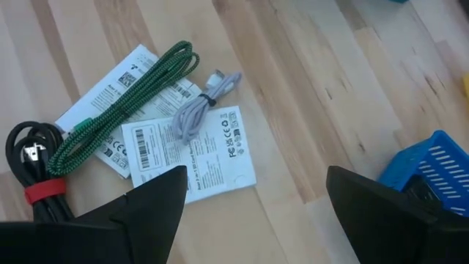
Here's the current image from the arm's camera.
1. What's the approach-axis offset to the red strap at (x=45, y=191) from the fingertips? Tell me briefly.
The approach-axis offset between the TCP and the red strap at (x=45, y=191) is 7.0 cm.
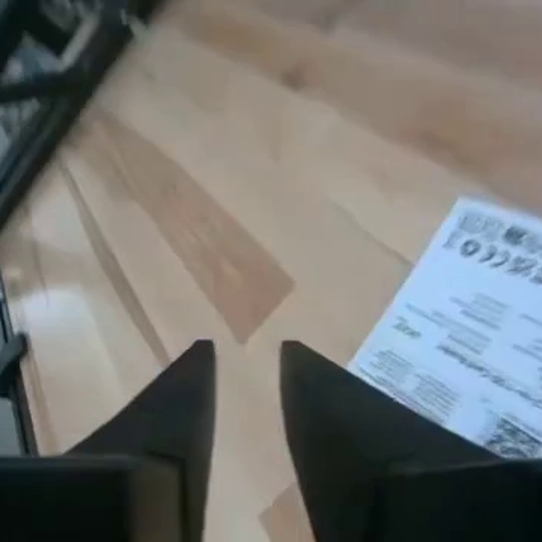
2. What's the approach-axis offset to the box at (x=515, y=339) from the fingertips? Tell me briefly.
The approach-axis offset between the TCP and the box at (x=515, y=339) is 5.4 cm.
